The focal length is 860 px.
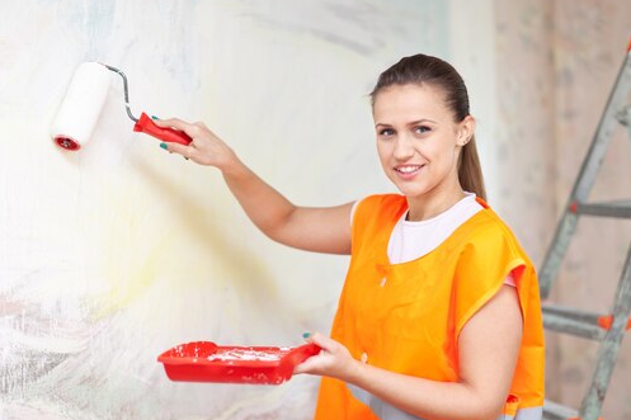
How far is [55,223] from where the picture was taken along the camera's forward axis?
58.1 inches

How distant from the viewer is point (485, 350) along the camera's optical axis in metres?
1.38

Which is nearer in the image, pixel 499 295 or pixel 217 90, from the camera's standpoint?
pixel 499 295

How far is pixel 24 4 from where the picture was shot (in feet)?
4.67

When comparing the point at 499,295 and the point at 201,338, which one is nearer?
the point at 499,295

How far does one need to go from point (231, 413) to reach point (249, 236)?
1.23 ft

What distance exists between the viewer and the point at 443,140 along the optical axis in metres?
1.51

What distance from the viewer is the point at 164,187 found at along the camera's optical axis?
167 cm

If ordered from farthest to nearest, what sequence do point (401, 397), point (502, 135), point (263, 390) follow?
point (502, 135) > point (263, 390) > point (401, 397)

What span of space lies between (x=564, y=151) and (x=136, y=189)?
1.74 meters

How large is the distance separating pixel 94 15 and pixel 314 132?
636 mm

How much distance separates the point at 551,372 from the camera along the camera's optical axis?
2865 millimetres

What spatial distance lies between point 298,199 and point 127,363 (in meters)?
0.58

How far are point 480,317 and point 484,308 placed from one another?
0.05 feet

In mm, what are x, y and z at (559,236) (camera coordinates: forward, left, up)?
(2313, -657, -72)

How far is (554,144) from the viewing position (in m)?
2.90

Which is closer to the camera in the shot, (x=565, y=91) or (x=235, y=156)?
(x=235, y=156)

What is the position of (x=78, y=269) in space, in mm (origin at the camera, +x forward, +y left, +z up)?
(1512, 417, -105)

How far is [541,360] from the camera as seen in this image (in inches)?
59.8

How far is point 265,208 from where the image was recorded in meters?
1.74

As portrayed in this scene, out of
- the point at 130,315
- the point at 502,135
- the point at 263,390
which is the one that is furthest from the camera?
the point at 502,135

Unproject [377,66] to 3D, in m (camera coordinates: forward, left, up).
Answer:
(2.19, -0.16, 0.36)

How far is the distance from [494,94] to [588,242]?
621mm
